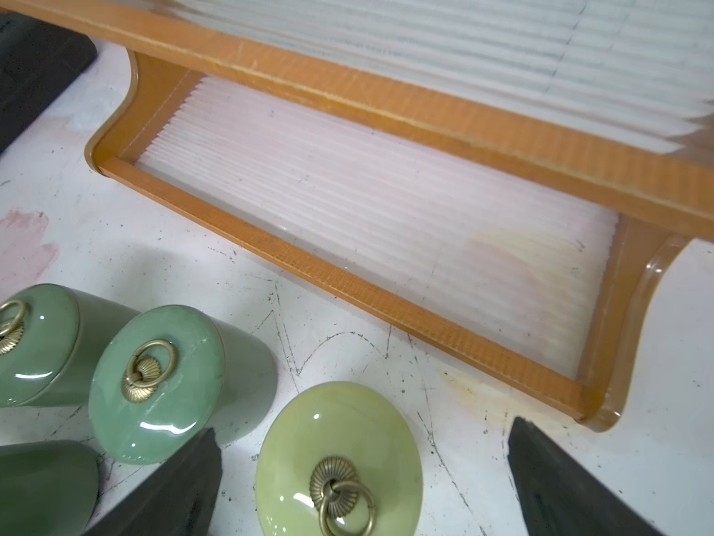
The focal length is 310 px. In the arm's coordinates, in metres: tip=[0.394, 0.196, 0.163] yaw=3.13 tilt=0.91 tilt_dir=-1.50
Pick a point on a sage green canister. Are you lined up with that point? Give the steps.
Sage green canister: pixel (39, 343)
Where the gripper would land if lowered vertically: (376, 436)
Offset right in the image ~ -0.210 m
Offset up in the image ~ 0.044 m
Image right, in the arm's axes = (cos(yaw), sin(yaw)) = (cos(3.13), sin(3.13)) = (-1.000, 0.012)
Image up, in the arm's axes = (-sin(yaw), cos(yaw)) = (-0.012, -1.000)
Move = offset right * image right + offset up * image up = -0.210 * (-1.000, 0.012) + 0.044 * (-0.012, -1.000) = (0.209, -0.047) m
Target = tip + move = (0.394, 0.196) + (0.209, -0.047) = (0.603, 0.149) m
Length of the move = sqrt(0.209**2 + (-0.047)**2) = 0.214 m
Lined up (within 0.02 m)? 0.214 >= 0.02, so no
